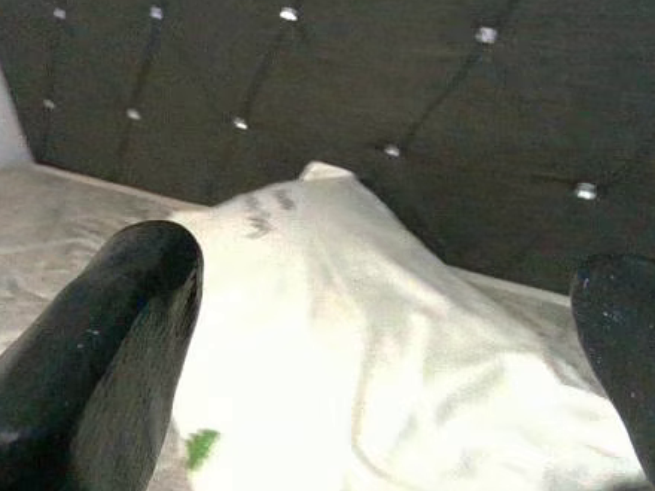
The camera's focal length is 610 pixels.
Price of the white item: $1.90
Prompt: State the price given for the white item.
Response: $1.90

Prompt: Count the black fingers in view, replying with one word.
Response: Two

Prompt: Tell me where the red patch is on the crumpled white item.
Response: The patch is green, at lower left.

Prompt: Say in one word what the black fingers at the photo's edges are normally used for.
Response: Grasping

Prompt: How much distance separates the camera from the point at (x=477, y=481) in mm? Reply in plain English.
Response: Relative to the camera, the point at (x=477, y=481) sits at a depth of 439 millimetres.

